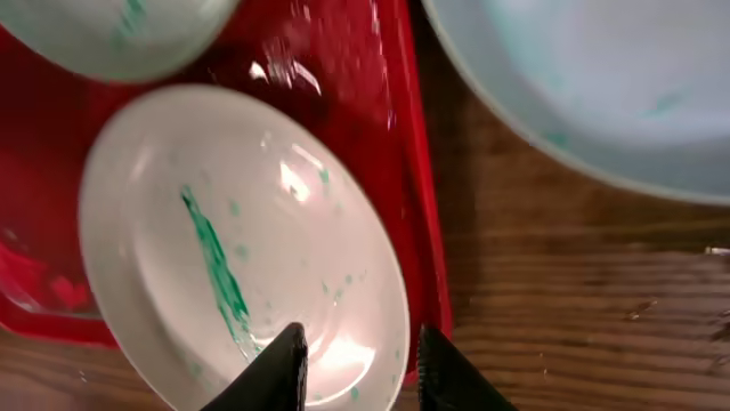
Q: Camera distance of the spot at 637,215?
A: about 13.2 cm
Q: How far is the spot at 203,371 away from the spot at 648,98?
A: about 25.8 cm
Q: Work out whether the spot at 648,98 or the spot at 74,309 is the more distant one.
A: the spot at 74,309
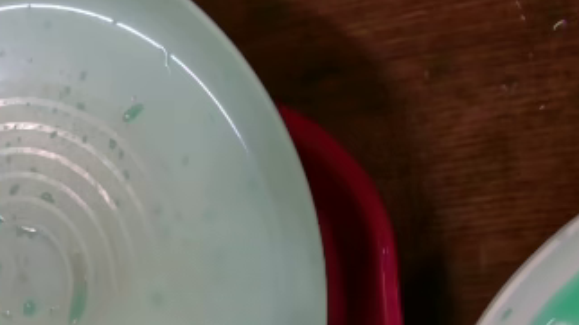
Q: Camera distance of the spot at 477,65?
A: about 15.7 cm
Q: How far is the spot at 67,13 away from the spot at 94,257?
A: about 6.6 cm
